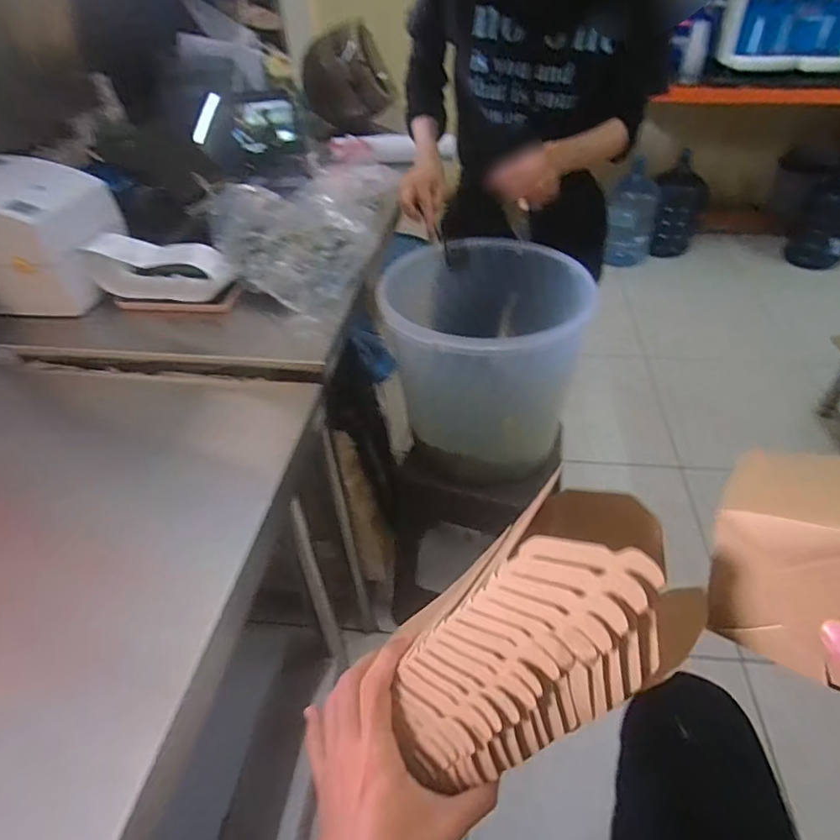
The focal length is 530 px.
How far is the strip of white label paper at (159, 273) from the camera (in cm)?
78.1
